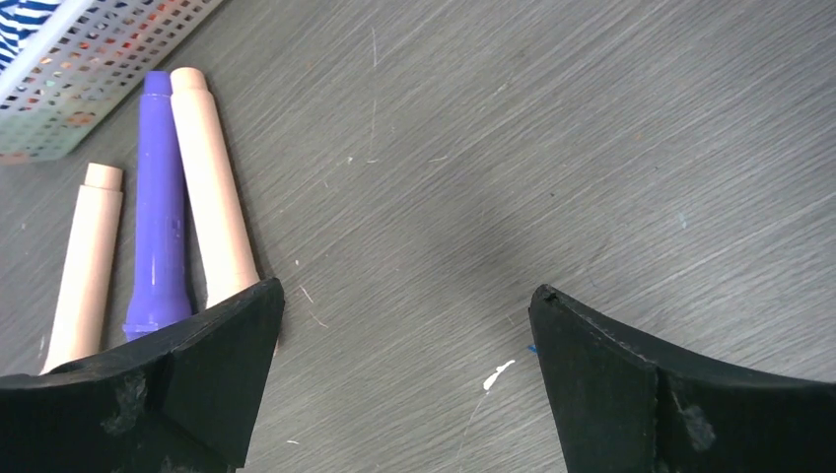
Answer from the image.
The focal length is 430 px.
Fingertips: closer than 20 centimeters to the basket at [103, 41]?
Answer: No.
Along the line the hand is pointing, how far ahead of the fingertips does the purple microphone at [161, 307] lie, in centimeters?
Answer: Ignoring sideways offset, the purple microphone at [161, 307] is ahead of the fingertips along the tool axis by 8.5 centimeters.
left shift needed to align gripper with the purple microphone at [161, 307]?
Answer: Yes.
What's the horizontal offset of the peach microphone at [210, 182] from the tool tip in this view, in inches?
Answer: Lining my fingers up with the peach microphone at [210, 182] takes a sideways move of 5.9 inches to the left.
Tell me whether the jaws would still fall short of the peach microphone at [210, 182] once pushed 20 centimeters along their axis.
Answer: No.
